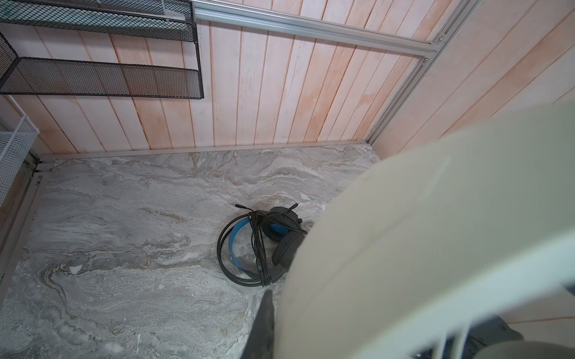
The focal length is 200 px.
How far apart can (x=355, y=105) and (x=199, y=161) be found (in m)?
0.617

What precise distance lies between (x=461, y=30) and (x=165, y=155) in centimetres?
98.1

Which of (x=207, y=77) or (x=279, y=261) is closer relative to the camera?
(x=279, y=261)

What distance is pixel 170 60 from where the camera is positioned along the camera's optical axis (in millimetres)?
500

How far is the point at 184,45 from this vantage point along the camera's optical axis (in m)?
0.488

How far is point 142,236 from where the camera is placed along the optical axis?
497 mm

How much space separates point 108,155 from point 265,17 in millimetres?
574

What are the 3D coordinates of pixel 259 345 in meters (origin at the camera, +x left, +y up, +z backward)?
(0.007, -0.046, -0.062)

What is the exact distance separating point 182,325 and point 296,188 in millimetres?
452

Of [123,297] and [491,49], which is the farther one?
[491,49]

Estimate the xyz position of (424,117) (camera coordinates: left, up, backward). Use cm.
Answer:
(-52.5, 23.2, -73.8)

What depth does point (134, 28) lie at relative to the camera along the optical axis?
33.6 centimetres

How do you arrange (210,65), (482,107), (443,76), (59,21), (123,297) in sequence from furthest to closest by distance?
1. (443,76)
2. (482,107)
3. (210,65)
4. (123,297)
5. (59,21)

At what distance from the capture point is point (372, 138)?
3.075 feet

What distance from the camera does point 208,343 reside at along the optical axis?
1.358ft

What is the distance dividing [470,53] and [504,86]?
0.443 ft

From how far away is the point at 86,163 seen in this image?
56.8 centimetres

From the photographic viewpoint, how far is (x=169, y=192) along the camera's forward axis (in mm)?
575

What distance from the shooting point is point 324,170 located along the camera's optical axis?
76.4 centimetres

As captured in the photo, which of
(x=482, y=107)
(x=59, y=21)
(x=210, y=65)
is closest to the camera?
(x=59, y=21)

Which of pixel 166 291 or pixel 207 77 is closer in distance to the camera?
pixel 166 291

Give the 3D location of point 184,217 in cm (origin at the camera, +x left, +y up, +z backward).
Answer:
(26.3, -8.3, -54.6)

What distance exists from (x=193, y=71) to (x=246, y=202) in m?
0.344
